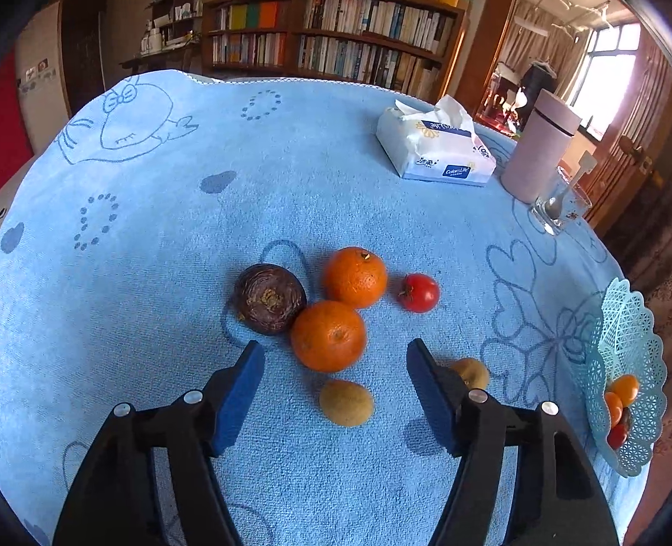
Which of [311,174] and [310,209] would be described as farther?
[311,174]

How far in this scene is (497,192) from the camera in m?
0.28

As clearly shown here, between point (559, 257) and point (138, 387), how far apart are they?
42.1 cm

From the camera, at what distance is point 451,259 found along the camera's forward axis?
0.666ft

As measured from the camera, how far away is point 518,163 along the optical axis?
0.877 ft

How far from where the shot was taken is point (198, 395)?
0.235 ft

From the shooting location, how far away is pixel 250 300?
137 millimetres

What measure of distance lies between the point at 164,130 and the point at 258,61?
1474 mm

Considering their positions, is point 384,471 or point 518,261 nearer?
point 384,471

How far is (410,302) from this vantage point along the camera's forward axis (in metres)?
0.17

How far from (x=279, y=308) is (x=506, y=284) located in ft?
0.62

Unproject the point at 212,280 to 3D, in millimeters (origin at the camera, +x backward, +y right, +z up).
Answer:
(-160, -81, -5)

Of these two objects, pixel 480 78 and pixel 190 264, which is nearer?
pixel 190 264

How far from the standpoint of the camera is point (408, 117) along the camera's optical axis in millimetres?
239

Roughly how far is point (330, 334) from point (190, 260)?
11.3cm

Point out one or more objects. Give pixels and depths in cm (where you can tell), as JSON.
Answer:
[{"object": "basket", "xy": [631, 344]}, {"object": "tissue pack", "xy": [435, 148], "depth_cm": 23.3}, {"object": "spoon", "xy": [560, 204]}, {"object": "pink flask", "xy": [539, 150], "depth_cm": 23.0}, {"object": "dark passion fruit", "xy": [270, 298], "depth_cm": 14.1}, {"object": "red tomato", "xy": [419, 293], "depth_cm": 16.2}]

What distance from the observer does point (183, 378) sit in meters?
0.12

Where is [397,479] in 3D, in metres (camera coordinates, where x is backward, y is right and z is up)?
(-0.112, 0.035, -0.115)
